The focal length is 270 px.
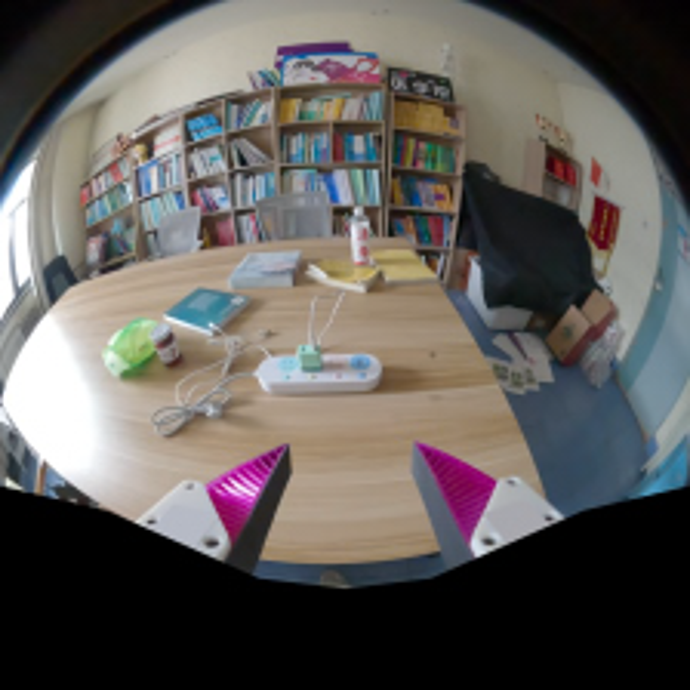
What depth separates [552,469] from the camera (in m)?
0.946

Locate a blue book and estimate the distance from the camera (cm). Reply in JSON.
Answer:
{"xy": [207, 309], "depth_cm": 67.4}

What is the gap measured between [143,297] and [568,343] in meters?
2.460

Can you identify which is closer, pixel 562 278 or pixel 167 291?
pixel 167 291

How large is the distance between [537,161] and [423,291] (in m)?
2.312

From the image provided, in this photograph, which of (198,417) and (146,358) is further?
(146,358)

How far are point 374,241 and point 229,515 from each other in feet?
3.867

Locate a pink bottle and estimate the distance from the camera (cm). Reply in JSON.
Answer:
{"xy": [358, 238], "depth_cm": 81.3}

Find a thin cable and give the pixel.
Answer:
(204, 398)

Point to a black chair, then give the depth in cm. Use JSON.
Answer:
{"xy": [531, 247], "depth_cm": 159.9}

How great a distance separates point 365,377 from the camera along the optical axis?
474 millimetres

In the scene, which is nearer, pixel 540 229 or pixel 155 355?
pixel 155 355

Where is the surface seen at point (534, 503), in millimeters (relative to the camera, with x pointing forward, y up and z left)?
(69, -61, -73)

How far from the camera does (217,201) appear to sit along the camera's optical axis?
5.811 feet

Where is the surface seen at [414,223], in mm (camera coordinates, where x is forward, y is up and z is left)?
(2003, 992, -563)

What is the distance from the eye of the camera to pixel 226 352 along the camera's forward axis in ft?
1.858

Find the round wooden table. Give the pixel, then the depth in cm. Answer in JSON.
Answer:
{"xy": [371, 432], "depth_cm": 41.7}

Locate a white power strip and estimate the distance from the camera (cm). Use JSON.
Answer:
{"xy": [321, 374], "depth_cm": 47.7}

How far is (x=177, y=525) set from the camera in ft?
0.204

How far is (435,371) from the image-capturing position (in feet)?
1.716

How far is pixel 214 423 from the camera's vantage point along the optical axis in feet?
1.382

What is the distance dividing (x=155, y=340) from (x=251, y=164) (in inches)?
70.69

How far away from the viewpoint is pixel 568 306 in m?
1.532
